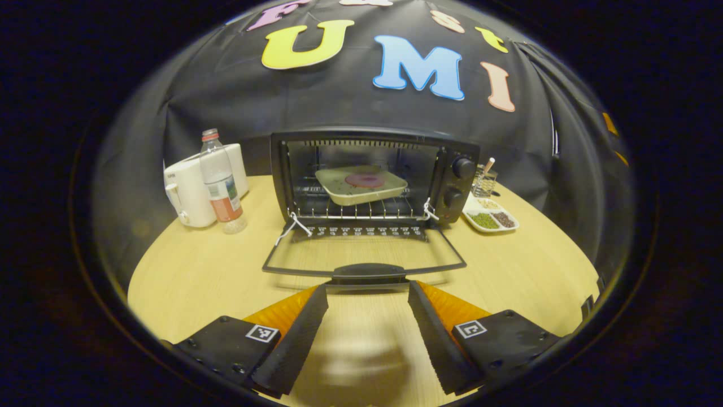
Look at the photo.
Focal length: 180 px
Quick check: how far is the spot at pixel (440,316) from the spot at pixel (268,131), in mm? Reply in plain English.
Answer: Somewhere around 675 mm.
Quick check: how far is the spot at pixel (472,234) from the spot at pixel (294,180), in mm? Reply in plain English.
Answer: Somewhere around 375 mm.
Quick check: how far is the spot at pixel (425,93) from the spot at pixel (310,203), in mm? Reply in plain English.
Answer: Somewhere around 584 mm.
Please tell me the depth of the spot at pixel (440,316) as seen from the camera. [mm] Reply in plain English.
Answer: Depth: 84 mm.
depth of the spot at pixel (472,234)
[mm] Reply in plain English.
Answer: It's roughly 332 mm from the lens.
